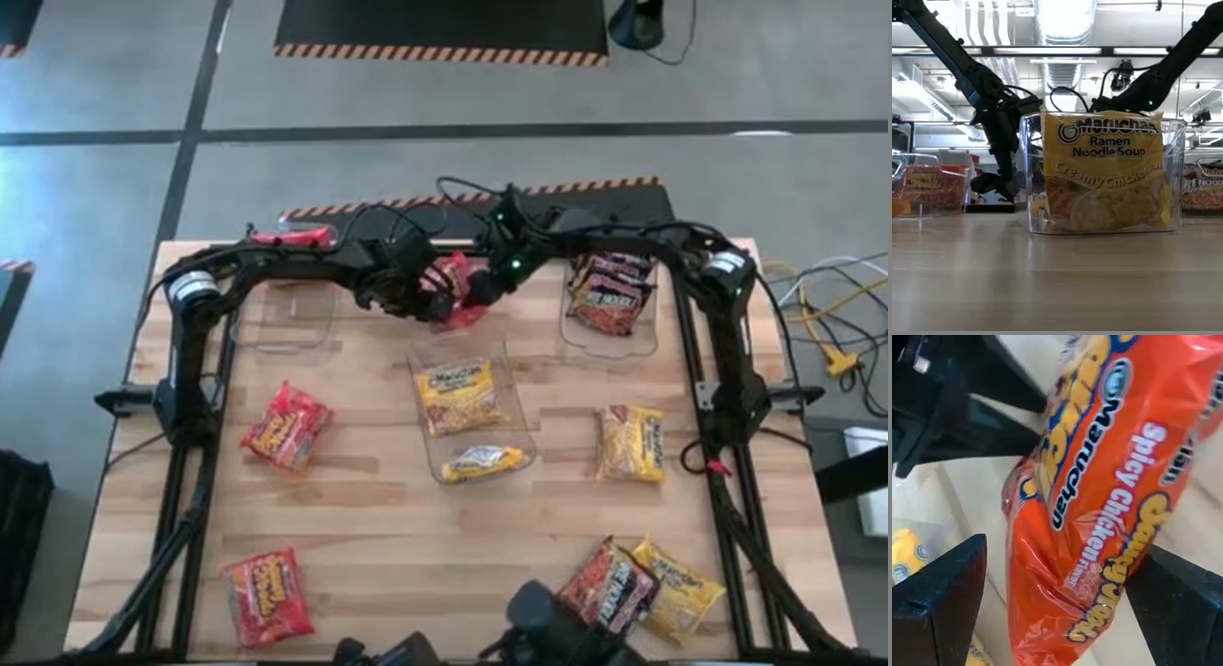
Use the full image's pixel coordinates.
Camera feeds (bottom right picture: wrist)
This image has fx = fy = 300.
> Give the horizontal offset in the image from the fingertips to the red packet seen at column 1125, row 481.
Probably 0.6 in right.
